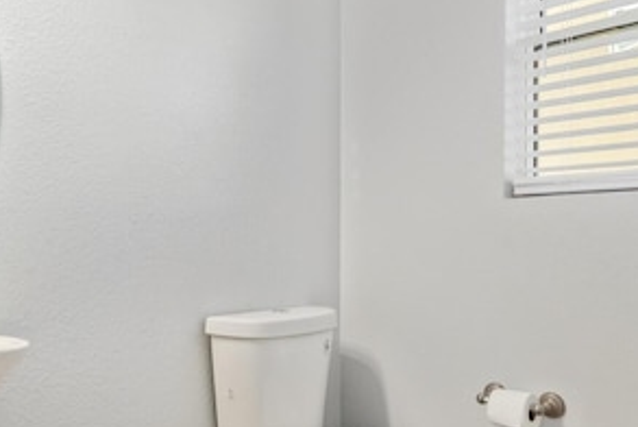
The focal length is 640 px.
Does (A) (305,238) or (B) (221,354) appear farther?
(A) (305,238)

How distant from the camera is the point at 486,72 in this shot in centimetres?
203

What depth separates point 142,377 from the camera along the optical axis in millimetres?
1770

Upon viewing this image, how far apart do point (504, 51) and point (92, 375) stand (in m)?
1.49

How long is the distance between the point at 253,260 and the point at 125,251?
472 mm

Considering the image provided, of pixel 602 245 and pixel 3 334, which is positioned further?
pixel 602 245

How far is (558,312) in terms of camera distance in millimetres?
1863

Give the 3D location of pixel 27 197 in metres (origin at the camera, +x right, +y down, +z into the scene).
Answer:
(-0.74, -0.04, 1.54)

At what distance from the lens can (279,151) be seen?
2.18 metres

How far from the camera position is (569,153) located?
1.92 meters

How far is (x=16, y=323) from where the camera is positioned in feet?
4.94

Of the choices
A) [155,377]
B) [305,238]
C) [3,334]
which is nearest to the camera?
[3,334]

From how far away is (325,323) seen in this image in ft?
6.63

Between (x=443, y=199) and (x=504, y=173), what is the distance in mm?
209

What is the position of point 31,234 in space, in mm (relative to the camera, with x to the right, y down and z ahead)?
(-730, 53, 1545)

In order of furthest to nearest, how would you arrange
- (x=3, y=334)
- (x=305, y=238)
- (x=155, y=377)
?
(x=305, y=238)
(x=155, y=377)
(x=3, y=334)

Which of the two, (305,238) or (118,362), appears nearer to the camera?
(118,362)

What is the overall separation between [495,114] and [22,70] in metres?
1.33

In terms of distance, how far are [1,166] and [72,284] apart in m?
0.35

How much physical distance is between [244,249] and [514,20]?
1.05 m

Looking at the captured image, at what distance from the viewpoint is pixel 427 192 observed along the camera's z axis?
2.15m

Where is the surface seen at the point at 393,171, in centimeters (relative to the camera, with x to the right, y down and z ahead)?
(24, -14, 224)

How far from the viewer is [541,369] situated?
188 cm
